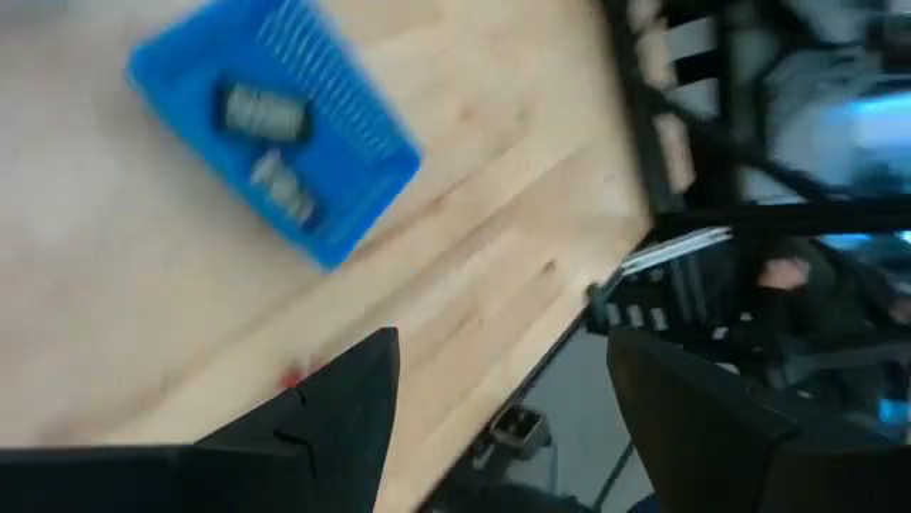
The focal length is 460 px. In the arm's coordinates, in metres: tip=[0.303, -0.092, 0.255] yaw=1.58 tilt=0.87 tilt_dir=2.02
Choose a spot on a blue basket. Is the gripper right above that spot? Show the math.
Blue basket: pixel (264, 43)
Spot straight below the gripper: (178, 288)
Gap right in the image ≈ 0.052 m
Gap up in the image ≈ 0.164 m
Image right, in the arm's axes = (cos(yaw), sin(yaw)) = (cos(1.58), sin(1.58)) = (-0.009, 1.000)
Image up, in the arm's axes = (-sin(yaw), cos(yaw)) = (-1.000, -0.009)
Move = gap right × image right + gap up × image up = 0.052 × (-0.009, 1.000) + 0.164 × (-1.000, -0.009) = (-0.164, 0.051) m
New position = tip + move = (0.303, -0.092) + (-0.164, 0.051) = (0.139, -0.041) m
Distance to move = √((-0.164)² + 0.051²) = 0.172 m
Lined up (within 0.02 m)? 0.172 ≥ 0.02, so no
